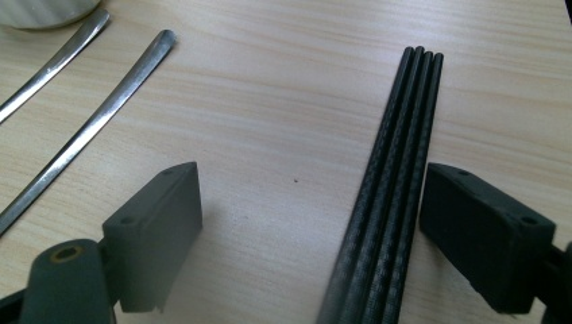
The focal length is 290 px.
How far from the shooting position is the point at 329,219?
104 mm

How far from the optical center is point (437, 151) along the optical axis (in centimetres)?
11.8

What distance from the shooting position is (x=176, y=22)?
0.514 ft

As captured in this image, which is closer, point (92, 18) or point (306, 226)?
point (306, 226)

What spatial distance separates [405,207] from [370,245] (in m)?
0.019

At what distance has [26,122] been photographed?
125mm

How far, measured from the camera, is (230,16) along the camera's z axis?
0.520 ft

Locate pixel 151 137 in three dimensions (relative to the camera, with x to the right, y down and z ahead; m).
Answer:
(-0.055, -0.010, 0.121)

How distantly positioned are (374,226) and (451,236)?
2.7 cm

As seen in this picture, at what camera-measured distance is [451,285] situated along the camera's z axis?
0.306ft

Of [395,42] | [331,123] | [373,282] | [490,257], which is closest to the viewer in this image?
[490,257]

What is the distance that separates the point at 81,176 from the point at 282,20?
12.1cm

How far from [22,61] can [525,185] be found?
229mm

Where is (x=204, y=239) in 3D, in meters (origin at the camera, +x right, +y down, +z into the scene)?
(-0.028, 0.027, 0.101)

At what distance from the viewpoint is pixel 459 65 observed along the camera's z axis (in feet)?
0.462

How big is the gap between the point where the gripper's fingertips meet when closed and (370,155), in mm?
27

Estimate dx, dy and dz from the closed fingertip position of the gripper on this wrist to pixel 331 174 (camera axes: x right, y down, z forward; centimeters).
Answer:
(0.9, -0.1, 0.0)

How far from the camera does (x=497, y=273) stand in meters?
0.063

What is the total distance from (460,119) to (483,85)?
0.026 metres

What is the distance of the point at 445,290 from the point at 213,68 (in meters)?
0.130

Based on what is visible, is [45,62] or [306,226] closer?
[306,226]

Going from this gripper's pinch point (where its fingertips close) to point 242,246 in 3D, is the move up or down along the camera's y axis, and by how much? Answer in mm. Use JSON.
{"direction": "down", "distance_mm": 22}

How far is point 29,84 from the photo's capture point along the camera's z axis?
13.5 centimetres

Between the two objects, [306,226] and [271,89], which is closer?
[306,226]

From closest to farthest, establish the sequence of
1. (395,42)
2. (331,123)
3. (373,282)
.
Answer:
(373,282), (331,123), (395,42)

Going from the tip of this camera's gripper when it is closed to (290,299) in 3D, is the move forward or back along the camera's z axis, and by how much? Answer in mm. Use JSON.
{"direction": "back", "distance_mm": 21}

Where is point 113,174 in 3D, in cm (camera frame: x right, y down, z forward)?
(-6.6, 0.5, 11.3)
